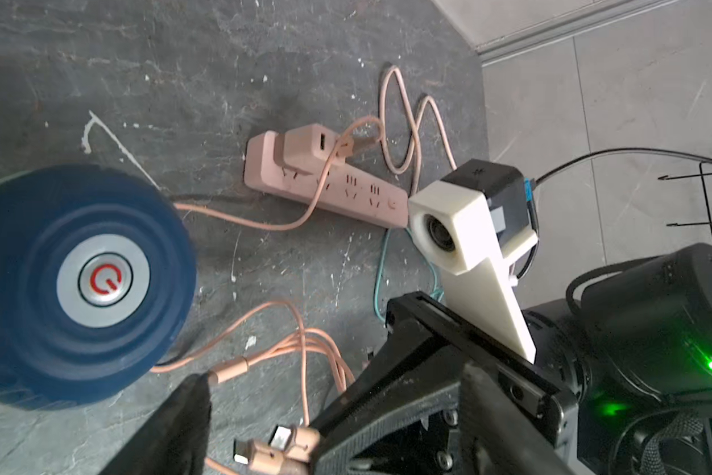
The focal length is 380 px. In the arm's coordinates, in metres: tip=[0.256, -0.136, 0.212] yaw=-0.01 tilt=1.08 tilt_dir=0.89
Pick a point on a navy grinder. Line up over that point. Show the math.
Navy grinder: at (54, 280)
Where the gripper would land: (333, 397)
Error right in the image ≈ -0.043 m
Error up in the image ≈ 0.029 m
Image right, in the arm's axes = (cos(yaw), sin(yaw)) = (cos(-0.01), sin(-0.01)) = (1.000, -0.010)
Image up, in the arm's axes = (-sin(yaw), cos(yaw)) = (0.010, 1.000)
Move = error right × image right + error up × image up = -0.043 × (1.000, -0.010) + 0.029 × (0.010, 1.000) = (-0.043, 0.029) m
New position = tip + move = (0.256, -0.136) + (-0.043, 0.029) = (0.213, -0.107) m
Length of the move = √((-0.043)² + 0.029²) = 0.052 m
Lined up before moving (within 0.02 m)? 0.052 ≥ 0.02, so no
